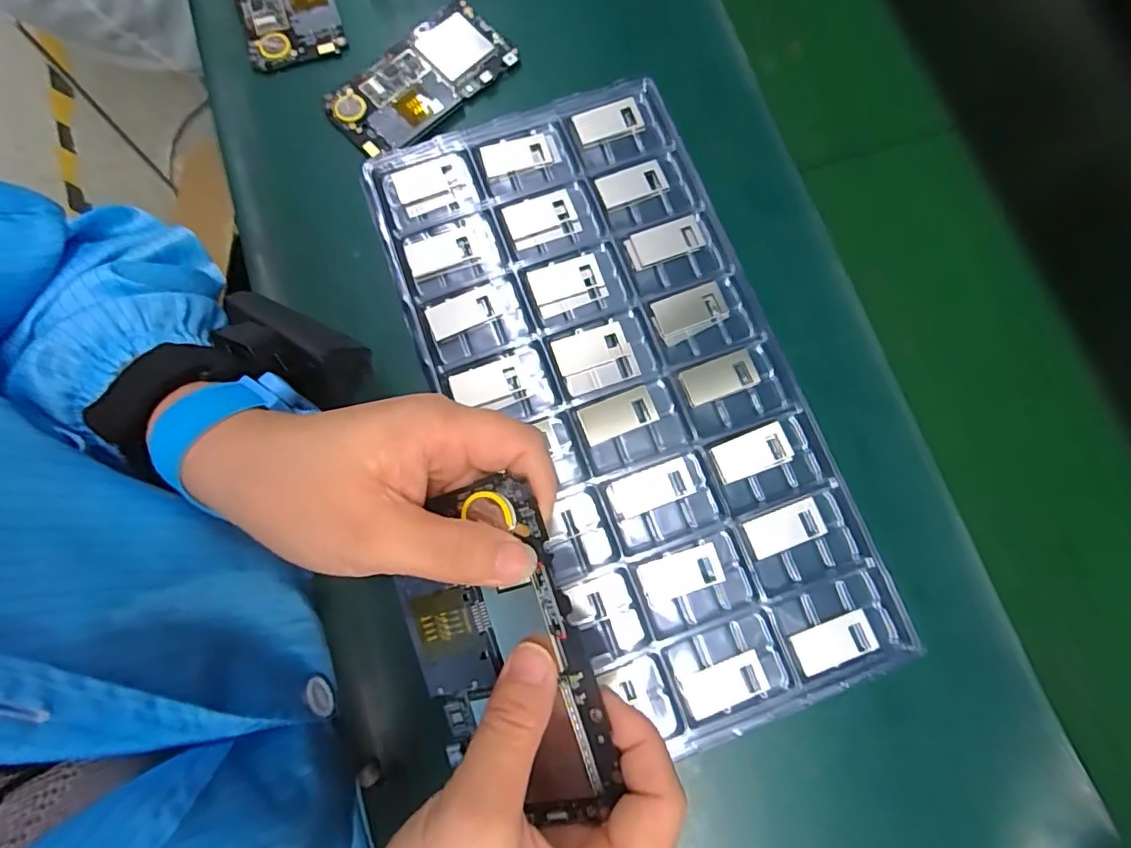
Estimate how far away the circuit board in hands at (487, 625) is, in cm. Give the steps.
Opposite edges: (451, 491), (563, 824)
Real span ≈ 12.9 cm
Apparent span = √((563 - 451)² + (824 - 491)²) = 351 px
Focal length ≈ 570 px
Depth = focal length × real span / apparent span = 570 × 12.9 / 351 = 20.9 cm
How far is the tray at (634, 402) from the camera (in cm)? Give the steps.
Opposite edges: (491, 124), (777, 718)
Real span ≈ 38.8 cm
Apparent span = √((777 - 491)² + (718 - 124)²) = 659 px
Depth = focal length × real span / apparent span = 570 × 38.8 / 659 = 33.6 cm
